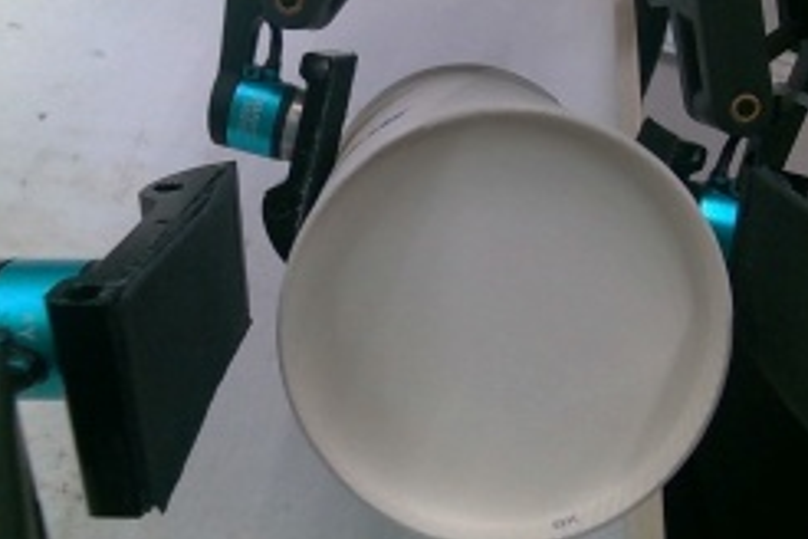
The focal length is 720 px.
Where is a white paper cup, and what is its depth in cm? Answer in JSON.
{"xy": [507, 307], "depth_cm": 8.1}
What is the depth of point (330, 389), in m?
0.081
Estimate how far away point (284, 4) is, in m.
0.125
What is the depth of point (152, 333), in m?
0.078
